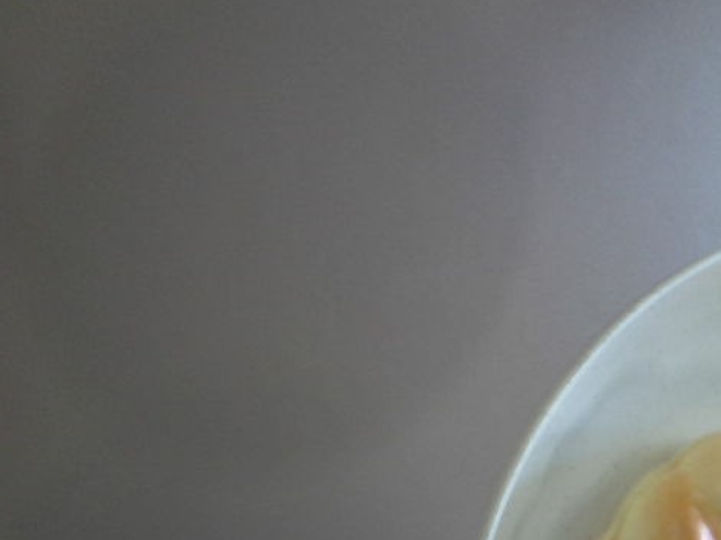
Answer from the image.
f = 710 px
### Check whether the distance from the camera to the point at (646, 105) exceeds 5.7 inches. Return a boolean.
True

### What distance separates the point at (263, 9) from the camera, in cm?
That's 27.0 centimetres.

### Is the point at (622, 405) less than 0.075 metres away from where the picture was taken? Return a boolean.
False

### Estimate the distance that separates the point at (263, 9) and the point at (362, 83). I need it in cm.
The distance is about 4.5 centimetres.

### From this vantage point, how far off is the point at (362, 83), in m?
0.284 metres or so.

